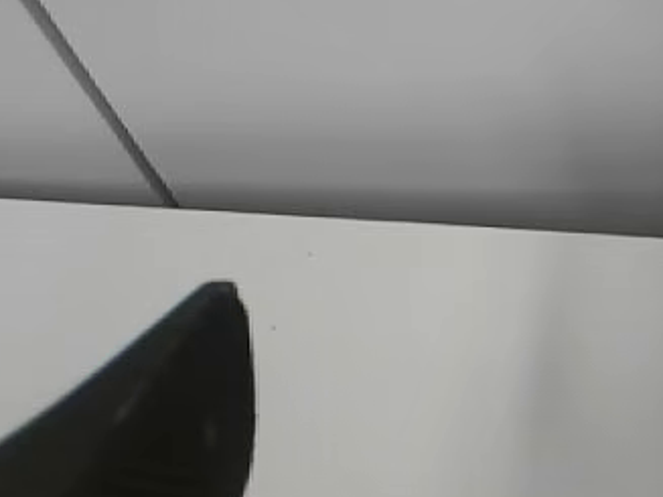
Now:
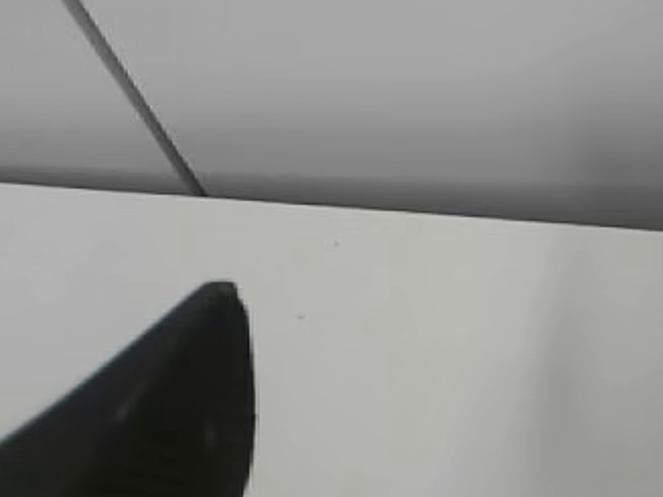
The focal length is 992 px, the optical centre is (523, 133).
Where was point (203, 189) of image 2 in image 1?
[176, 201]
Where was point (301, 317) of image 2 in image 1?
[282, 330]
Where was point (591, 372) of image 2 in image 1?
[581, 380]
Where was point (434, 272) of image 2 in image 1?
[419, 282]
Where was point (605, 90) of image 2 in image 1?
[590, 93]
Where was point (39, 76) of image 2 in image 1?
[6, 86]
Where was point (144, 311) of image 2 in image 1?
[119, 327]
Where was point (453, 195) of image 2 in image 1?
[434, 203]
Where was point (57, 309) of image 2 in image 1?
[27, 326]
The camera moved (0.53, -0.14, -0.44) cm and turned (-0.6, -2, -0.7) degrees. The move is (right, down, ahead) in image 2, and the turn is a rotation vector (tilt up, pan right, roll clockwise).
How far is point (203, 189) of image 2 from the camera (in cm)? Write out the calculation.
Same point in image 1: (176, 201)
Lens distortion: small
Without the rotation = (176, 201) rotated by (0.6, 2, 0.7) degrees = (214, 186)
Shift in x = 214 - 203 = 11 px
Pixels from centre = 214 - 523 = -309 px
Depth = (focal length * move right - pixels from centre * move ahead) / shift = (992 * 0.53 - (-309) * (-0.44)) / 11 = (525.76 - 135.96) / 11 = 389.8 / 11 = 35.4 cm
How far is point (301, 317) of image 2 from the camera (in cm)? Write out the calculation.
Same point in image 1: (282, 330)
Lens distortion: small
Without the rotation = (282, 330) rotated by (0.6, 2, 0.7) degrees = (317, 315)
Shift in x = 317 - 301 = 16 px
Pixels from centre = 317 - 523 = -206 px
Depth = (focal length * move right - pixels from centre * move ahead) / shift = (992 * 0.53 - (-206) * (-0.44)) / 16 = (525.76 - 90.64) / 16 = 435.12 / 16 = 27.2 cm
